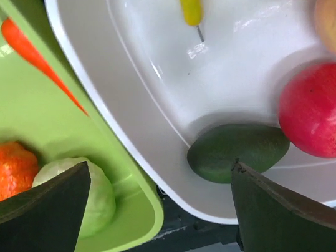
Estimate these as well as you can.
What distance separates the red apple at (333, 110) from point (56, 221) (cm)? Number only.
Answer:
19.7
What distance separates point (208, 247) from the yellow banana at (188, 0) (cm)? Number only.
Answer:
35.6
What distance separates point (127, 251) from point (280, 169) (cm)? Number only.
Answer:
28.8
What distance separates point (165, 14) from point (226, 58) (cm)? Number only.
Answer:
7.0
